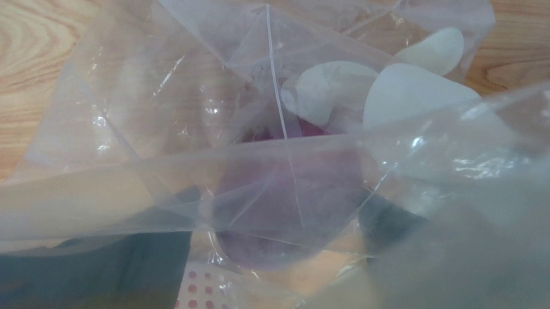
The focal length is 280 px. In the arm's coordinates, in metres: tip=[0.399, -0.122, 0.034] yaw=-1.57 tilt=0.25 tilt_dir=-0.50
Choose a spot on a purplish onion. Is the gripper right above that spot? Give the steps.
Purplish onion: pixel (290, 206)
Going straight down, the gripper lands at: (277, 192)
Offset right in the picture ≈ 0.003 m
Offset up in the picture ≈ 0.013 m (as if seen from straight overhead; perspective puts the point's pixel below the landing spot)
Picture right, in the arm's axes = (cos(yaw), sin(yaw)) = (cos(-1.57), sin(-1.57)) = (0.001, -1.000)
Picture up, in the arm's axes = (-sin(yaw), cos(yaw)) = (1.000, 0.001)
Move = offset right × picture right + offset up × picture up = 0.003 × (0.001, -1.000) + 0.013 × (1.000, 0.001) = (0.013, -0.003) m
New position = tip + move = (0.399, -0.122) + (0.013, -0.003) = (0.412, -0.125) m
Distance to move = √(0.013² + (-0.003)²) = 0.013 m
Lined up (within 0.02 m)? 0.013 < 0.02, so yes
